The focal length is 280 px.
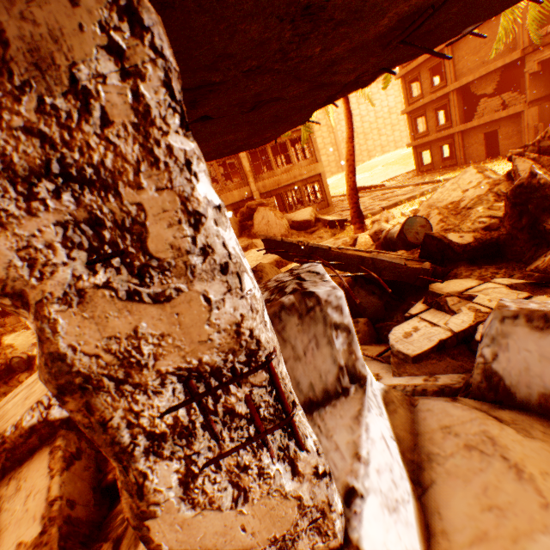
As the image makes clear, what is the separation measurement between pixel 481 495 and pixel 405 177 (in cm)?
3424

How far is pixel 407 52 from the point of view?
2703 millimetres

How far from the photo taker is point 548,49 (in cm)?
1609

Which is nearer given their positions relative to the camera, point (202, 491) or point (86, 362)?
point (86, 362)

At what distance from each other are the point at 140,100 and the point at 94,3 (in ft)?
0.56

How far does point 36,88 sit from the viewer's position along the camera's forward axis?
526 millimetres

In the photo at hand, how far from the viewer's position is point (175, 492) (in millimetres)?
783

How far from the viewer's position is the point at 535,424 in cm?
158

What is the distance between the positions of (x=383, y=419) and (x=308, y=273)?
102 centimetres

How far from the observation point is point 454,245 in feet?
14.1

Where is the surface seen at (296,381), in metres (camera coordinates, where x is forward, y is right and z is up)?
(1.66, 0.13, -0.65)

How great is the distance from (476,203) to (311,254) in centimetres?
389

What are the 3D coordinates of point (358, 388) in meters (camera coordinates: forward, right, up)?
(1.59, 0.48, -0.66)

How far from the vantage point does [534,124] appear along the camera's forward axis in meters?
18.0

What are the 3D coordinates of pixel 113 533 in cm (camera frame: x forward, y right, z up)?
(208, -123, -195)

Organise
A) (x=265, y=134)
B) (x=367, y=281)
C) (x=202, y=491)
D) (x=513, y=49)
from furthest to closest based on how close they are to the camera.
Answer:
(x=513, y=49)
(x=367, y=281)
(x=265, y=134)
(x=202, y=491)

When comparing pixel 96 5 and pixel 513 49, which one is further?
pixel 513 49

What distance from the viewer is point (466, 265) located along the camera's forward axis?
14.1 ft

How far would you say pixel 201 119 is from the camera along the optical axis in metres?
2.71

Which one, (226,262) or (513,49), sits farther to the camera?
(513,49)

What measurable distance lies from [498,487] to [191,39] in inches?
101

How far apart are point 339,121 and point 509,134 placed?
51.7 metres

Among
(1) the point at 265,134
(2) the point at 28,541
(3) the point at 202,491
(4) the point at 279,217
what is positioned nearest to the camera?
(3) the point at 202,491
